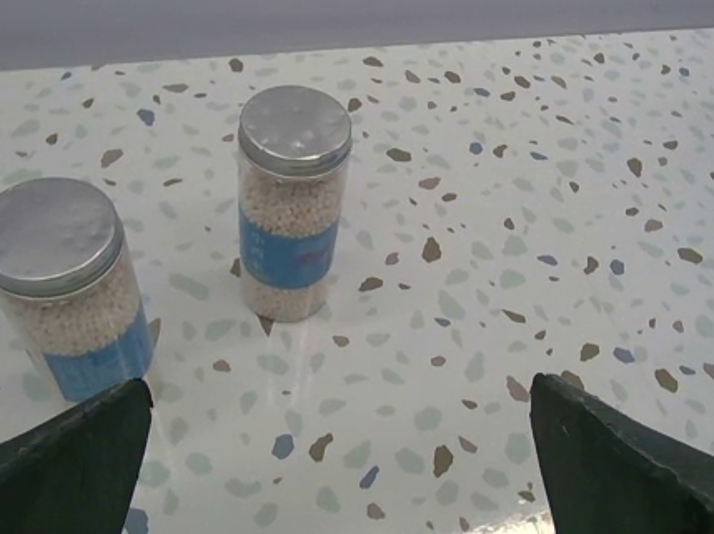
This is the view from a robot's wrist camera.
I need to center on the silver-capped jar located at (50, 237). Shift left or right? Left
Determine the axial distance between the fingertips and the silver-capped jar located at (50, 237). Round it. Write numbers in words. Eleven centimetres
